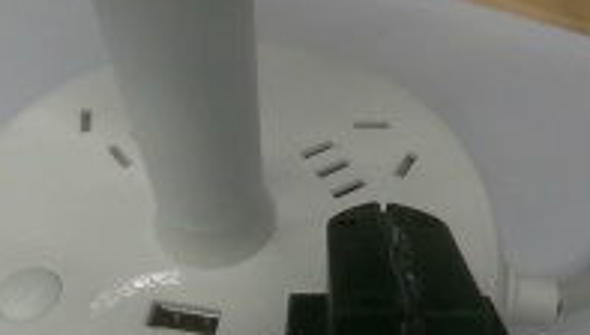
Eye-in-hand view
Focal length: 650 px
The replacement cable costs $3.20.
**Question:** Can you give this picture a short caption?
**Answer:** White socket base with an upright stem

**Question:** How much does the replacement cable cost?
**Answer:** $3.20

**Question:** Is the spot at pixel (199, 321) more than 10 inches from where the picture was taken? Return a boolean.
**Answer:** false

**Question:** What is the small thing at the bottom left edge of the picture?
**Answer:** It looks like a round white button set into the white base.

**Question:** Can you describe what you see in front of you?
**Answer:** I see a round white base with slots cut into its top, a USB-style port and a thick white stem rising from it. My black gripper is in the lower right, and a white cable seems to leave the base on the right. The base rests on a pale surface, with a bit of wood-coloured surface in the top right corner.

